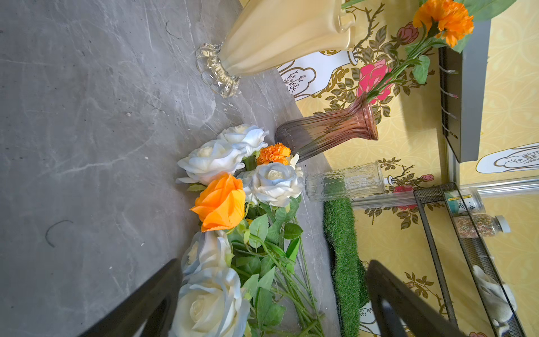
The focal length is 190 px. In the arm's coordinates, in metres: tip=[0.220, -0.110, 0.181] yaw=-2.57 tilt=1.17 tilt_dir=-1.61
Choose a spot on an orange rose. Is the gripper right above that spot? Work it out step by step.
Orange rose: at (219, 204)
Going straight down, the gripper lands at: (131, 258)
Gap right in the picture ≈ 0.045 m
Gap up in the picture ≈ 0.050 m
Picture right, in the arm's axes = (cos(yaw), sin(yaw)) = (cos(-2.57), sin(-2.57)) = (-0.841, -0.541)
Picture up, in the arm's axes = (-sin(yaw), cos(yaw)) = (0.541, -0.841)
Move = gap right · picture right + gap up · picture up = 0.045 · (-0.841, -0.541) + 0.050 · (0.541, -0.841) = (-0.011, -0.066) m
Goal = tip + move = (0.220, -0.110) + (-0.011, -0.066) = (0.209, -0.176) m
Distance to move = √((-0.011)² + (-0.066)²) = 0.067 m
Lined up (within 0.02 m)? 0.067 ≥ 0.02, so no
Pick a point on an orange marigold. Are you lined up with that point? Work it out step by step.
Orange marigold: at (448, 12)
Going straight down, the gripper lands at: (131, 258)
Gap right in the picture ≈ 0.183 m
Gap up in the picture ≈ 0.279 m
Picture right, in the arm's axes = (cos(yaw), sin(yaw)) = (cos(-2.57), sin(-2.57)) = (-0.841, -0.541)
Picture up, in the arm's axes = (-sin(yaw), cos(yaw)) = (0.541, -0.841)
Move = gap right · picture right + gap up · picture up = 0.183 · (-0.841, -0.541) + 0.279 · (0.541, -0.841) = (-0.003, -0.334) m
Goal = tip + move = (0.220, -0.110) + (-0.003, -0.334) = (0.217, -0.444) m
Distance to move = √((-0.003)² + (-0.334)²) = 0.334 m
Lined up (within 0.02 m)? 0.334 ≥ 0.02, so no
